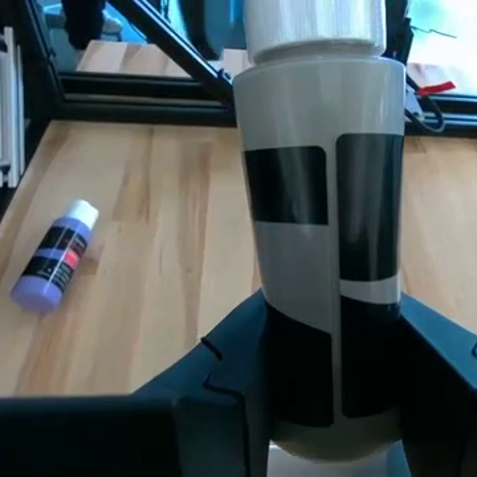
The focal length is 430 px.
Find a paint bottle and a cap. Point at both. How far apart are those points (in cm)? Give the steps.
Paint bottle: at (37, 292), depth ≈ 32.1 cm
Cap: at (285, 21), depth ≈ 7.2 cm
Difference across the image ≈ 20.7 cm
Depth difference = 32.1 − 7.2 = 24.9 cm
Distance = √(difference across the image² + depth difference²) = √(20.7² + 24.9²) = 32.4 cm
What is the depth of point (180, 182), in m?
0.45
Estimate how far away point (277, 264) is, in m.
0.08
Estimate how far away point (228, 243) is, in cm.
40.7
